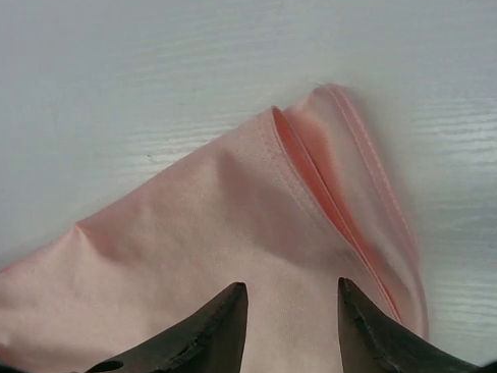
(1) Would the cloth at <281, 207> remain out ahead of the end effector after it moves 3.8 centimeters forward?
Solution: yes
